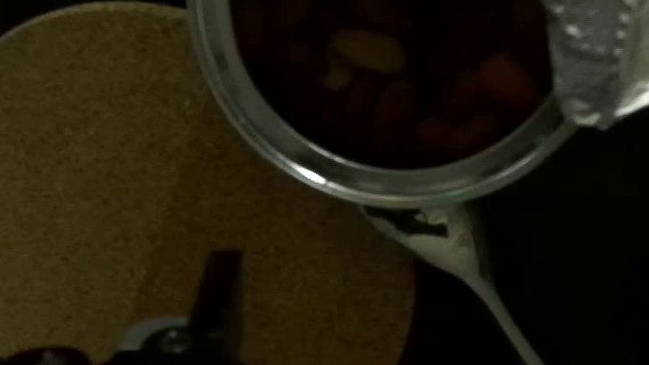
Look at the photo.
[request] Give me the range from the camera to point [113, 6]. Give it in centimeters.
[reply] About 21.3 centimeters.
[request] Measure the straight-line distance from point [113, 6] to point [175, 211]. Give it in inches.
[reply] Estimated: 2.7 inches.
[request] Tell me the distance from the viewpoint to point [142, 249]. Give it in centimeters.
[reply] 24.4 centimeters.
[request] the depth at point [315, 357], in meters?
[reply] About 0.250 meters from the camera.
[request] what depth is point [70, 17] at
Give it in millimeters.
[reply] It's about 214 millimeters away.
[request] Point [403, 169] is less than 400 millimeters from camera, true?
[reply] yes
